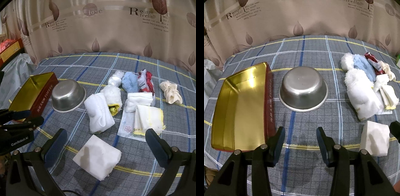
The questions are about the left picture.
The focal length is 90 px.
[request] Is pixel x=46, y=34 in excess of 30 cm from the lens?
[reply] Yes.
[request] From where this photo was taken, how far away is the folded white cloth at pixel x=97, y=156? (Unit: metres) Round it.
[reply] 0.15 m.
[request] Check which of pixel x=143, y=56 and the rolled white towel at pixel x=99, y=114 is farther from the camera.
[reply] Pixel x=143, y=56.
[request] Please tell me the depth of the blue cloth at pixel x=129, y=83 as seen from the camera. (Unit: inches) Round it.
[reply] 10 in.
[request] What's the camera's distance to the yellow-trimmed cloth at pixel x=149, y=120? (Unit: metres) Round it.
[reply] 0.18 m.
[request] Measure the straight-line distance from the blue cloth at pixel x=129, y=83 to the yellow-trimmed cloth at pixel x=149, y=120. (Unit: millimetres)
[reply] 131 mm.
